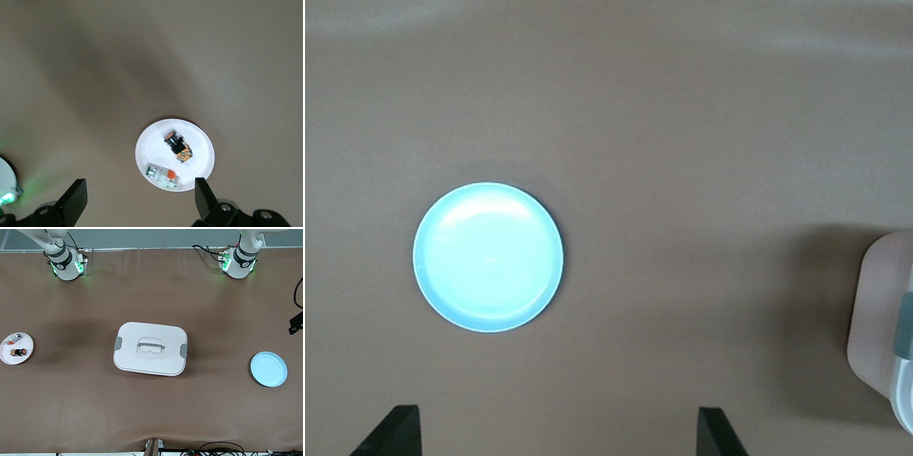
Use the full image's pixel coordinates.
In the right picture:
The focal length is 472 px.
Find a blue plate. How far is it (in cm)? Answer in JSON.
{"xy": [488, 258], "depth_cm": 59.3}
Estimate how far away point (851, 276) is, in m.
0.60
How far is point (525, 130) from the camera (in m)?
0.59
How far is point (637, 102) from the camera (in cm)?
58.3
